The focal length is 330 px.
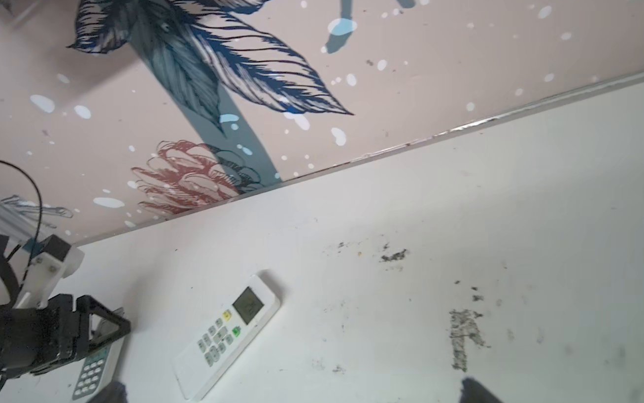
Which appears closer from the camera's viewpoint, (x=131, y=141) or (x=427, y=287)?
(x=427, y=287)

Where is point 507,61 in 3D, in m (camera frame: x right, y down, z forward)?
(0.200, -0.142, 0.383)

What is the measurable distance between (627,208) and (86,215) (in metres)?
0.822

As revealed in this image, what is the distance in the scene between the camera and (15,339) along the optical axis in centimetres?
30.5

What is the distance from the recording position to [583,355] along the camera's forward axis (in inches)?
9.22

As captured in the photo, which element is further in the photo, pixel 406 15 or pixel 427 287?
pixel 406 15

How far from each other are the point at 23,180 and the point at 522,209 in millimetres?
815

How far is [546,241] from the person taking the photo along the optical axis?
0.290 m

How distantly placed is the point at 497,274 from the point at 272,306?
0.693ft

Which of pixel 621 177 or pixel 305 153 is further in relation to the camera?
pixel 305 153

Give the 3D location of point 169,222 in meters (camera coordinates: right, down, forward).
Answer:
(-0.272, 0.035, 0.567)

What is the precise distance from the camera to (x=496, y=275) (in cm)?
28.8

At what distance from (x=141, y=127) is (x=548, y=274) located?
53.1cm

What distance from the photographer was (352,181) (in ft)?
1.421

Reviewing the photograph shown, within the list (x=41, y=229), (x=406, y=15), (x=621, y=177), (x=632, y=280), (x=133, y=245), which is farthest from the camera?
(x=41, y=229)

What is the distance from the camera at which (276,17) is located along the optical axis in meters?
0.373

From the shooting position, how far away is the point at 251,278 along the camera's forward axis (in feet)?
1.249

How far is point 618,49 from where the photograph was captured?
364mm

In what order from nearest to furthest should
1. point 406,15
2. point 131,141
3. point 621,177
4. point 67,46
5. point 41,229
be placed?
point 621,177, point 406,15, point 67,46, point 131,141, point 41,229

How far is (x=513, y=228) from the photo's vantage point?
12.12 inches

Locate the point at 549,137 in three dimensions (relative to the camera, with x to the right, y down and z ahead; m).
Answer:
(0.223, -0.059, 0.351)

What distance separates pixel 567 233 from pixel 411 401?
0.585 ft

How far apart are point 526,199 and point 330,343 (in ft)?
0.711
